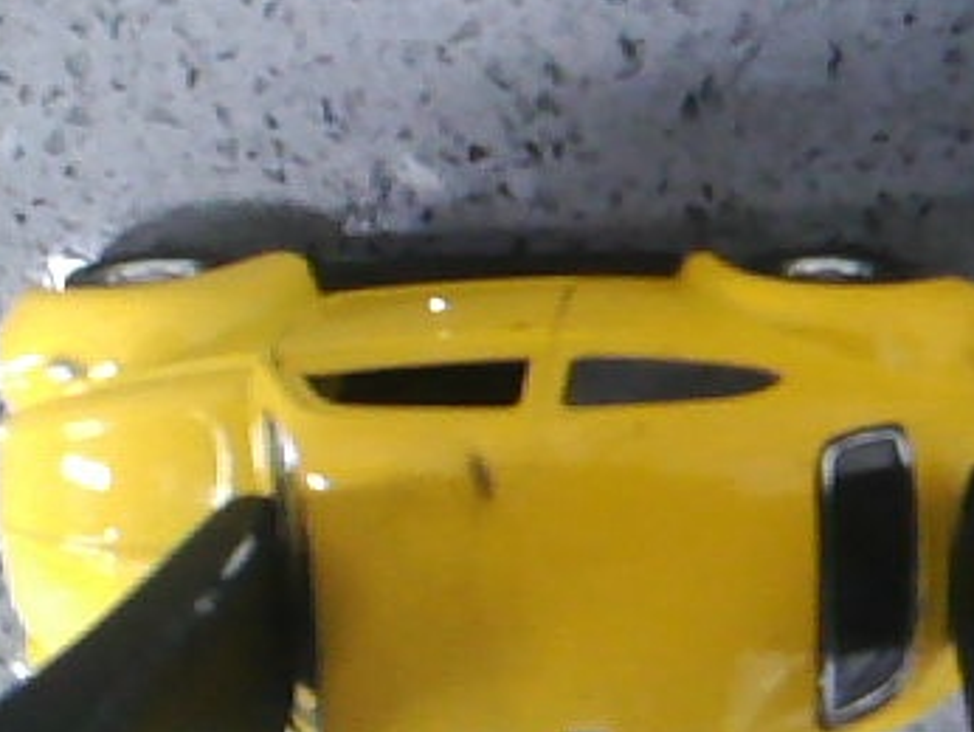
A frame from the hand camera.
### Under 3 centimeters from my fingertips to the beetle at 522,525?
yes

